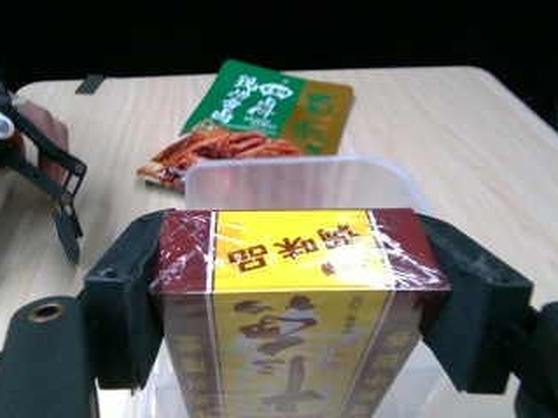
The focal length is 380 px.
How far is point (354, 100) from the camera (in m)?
0.445
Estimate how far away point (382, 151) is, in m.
0.377
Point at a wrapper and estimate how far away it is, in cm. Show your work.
Location: (298, 292)
Opposite edges: (162, 314), (434, 312)
Size in the image = √((434 − 162)² + (314 − 312)²) = 272 px
Real size ≈ 5.8 cm
Distance = focal length × real size ÷ size in the image = 380 × 5.8 ÷ 272 = 8.1 cm
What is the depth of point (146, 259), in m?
0.076
